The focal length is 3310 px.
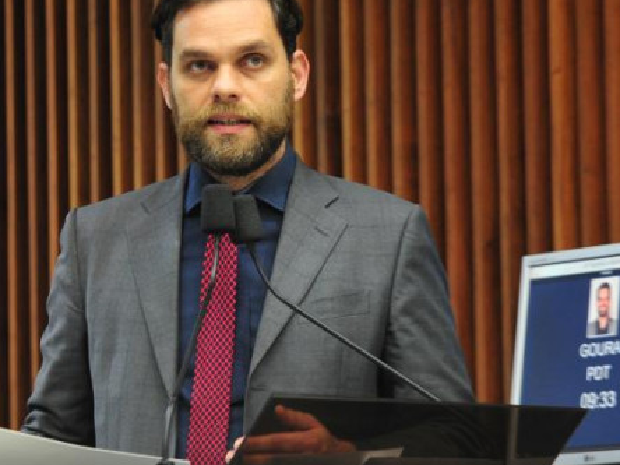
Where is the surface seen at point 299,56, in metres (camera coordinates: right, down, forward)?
(-0.02, -0.27, 5.09)

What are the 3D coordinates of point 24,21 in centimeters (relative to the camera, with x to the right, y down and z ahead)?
(-83, -61, 954)

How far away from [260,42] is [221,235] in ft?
1.39

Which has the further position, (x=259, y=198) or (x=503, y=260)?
(x=503, y=260)

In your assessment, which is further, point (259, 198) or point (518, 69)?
point (518, 69)

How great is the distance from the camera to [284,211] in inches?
192

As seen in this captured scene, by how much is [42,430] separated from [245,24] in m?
0.68

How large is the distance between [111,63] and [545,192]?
2.01 metres

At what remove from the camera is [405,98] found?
313 inches

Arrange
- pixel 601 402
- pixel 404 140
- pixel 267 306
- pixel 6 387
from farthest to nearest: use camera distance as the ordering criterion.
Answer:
pixel 6 387 > pixel 404 140 > pixel 601 402 > pixel 267 306

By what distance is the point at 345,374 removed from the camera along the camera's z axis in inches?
186

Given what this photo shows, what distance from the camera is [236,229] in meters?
4.07

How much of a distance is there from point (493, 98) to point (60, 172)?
201 cm

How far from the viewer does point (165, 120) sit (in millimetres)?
8921

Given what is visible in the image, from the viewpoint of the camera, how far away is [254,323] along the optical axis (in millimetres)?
4673

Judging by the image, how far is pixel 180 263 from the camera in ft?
16.0

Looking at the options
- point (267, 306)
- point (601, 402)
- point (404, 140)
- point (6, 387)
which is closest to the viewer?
point (267, 306)

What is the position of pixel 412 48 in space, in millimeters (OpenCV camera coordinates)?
(248, -445, 7989)

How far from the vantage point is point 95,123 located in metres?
9.15

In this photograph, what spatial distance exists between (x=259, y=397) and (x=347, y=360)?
0.25 m

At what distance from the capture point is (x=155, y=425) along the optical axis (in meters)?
4.68

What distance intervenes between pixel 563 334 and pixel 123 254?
2.05 m

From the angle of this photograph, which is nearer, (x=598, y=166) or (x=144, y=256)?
(x=144, y=256)
